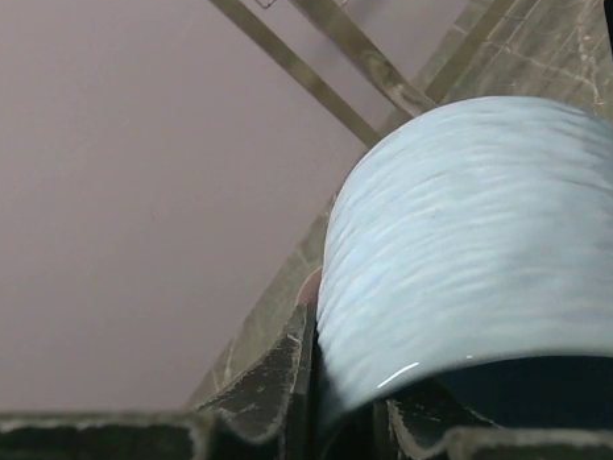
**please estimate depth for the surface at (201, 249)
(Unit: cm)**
Approximately 74.5cm.

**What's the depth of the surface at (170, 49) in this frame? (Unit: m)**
Around 0.640m.

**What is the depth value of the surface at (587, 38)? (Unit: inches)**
It's about 23.8in away.

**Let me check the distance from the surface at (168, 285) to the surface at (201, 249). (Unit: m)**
Estimated: 0.067m.

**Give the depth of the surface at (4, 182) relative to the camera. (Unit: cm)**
60.7cm or so.

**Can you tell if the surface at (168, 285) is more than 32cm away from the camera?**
yes

